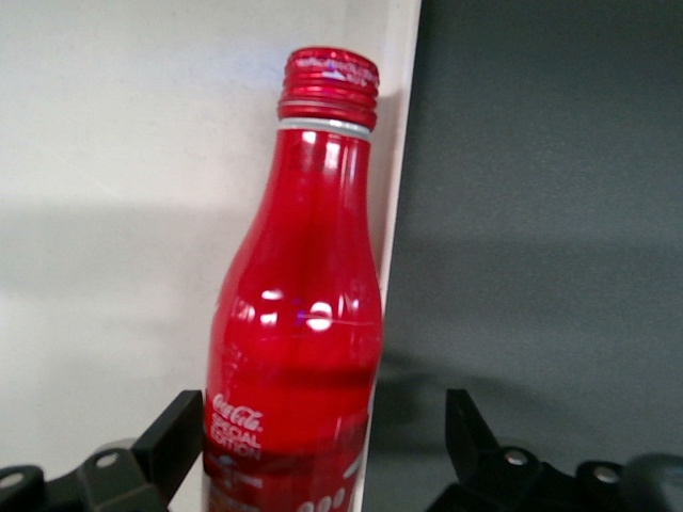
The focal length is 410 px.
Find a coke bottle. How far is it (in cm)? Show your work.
Position in the image: (310, 268)
Edges: (226, 275), (379, 289)
Size in the image = √((379 - 226)² + (289 - 275)²) = 154 px
Real size ≈ 4.4 cm
Distance = focal length · real size / size in the image = 410 · 4.4 / 154 = 11.7 cm
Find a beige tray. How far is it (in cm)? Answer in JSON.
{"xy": [128, 160], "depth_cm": 15.6}
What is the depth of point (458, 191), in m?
0.161
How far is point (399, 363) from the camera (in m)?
0.169
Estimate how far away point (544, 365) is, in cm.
17.0
